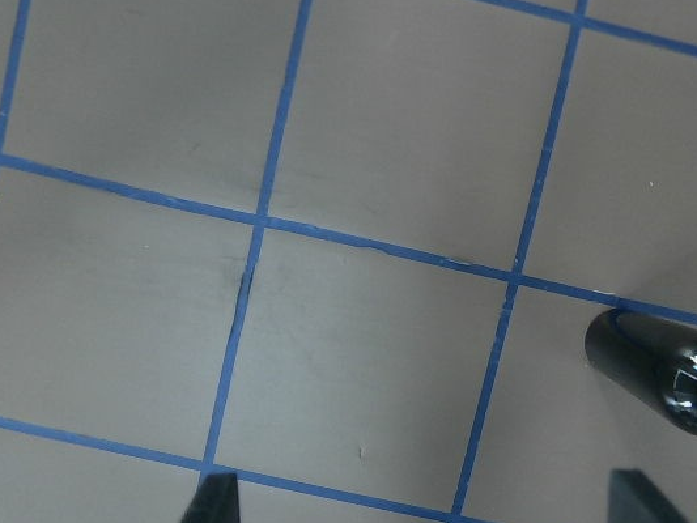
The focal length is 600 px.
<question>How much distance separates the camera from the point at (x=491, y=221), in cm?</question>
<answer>Roughly 55.4 centimeters.</answer>
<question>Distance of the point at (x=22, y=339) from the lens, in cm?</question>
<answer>Roughly 56.6 centimeters.</answer>
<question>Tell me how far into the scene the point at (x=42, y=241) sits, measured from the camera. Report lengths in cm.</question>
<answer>Roughly 55.9 centimeters.</answer>
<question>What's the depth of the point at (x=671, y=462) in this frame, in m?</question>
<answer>Roughly 0.570 meters.</answer>
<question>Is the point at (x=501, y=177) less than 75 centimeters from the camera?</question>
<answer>Yes.</answer>
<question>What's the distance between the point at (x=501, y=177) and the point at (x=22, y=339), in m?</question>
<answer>Roughly 0.463 meters.</answer>
